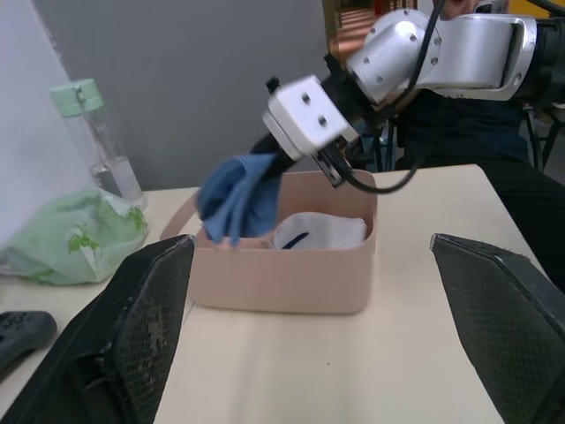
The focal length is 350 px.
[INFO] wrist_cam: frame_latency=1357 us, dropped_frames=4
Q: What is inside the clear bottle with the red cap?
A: The cap is light green, not red; it seems to hold some clear liquid.
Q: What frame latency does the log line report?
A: 1357 us
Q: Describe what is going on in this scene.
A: A white and black robot arm holds a blue cloth item over a pinkish-beige bin on a pale table, with a white cloth item already in the bin. To the left are a clear bottle with a green cap and a crumpled green plastic bag. Two dark gripper fingers frame the view in the foreground.
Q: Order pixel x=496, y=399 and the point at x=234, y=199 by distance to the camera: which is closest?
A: pixel x=496, y=399
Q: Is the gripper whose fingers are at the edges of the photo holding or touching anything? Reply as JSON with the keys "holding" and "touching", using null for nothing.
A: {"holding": null, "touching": null}
